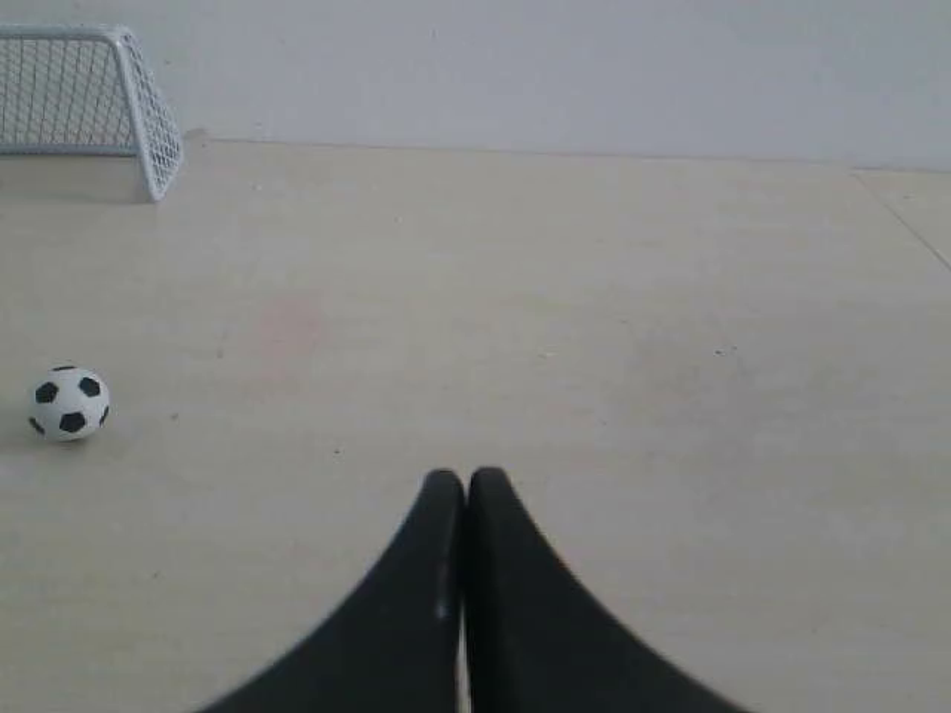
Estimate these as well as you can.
The ball sideways from the fingers: how far? left 183mm
How far ahead of the fingertips is the ball, measured along the gripper's pointing direction? 208mm
